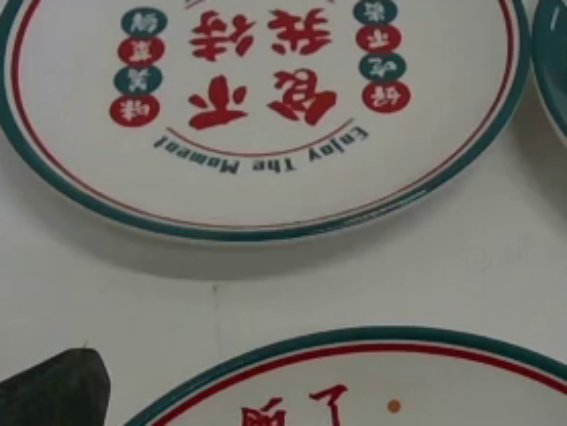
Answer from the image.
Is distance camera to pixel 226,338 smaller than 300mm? Yes
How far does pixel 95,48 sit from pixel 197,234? Roughly 114mm
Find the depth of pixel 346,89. Roughly 315mm
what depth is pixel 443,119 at Roughly 300mm
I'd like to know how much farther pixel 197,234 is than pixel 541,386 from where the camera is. Roughly 52mm
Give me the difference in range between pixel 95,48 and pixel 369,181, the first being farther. Roughly 54mm
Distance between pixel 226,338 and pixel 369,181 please Roughly 78mm
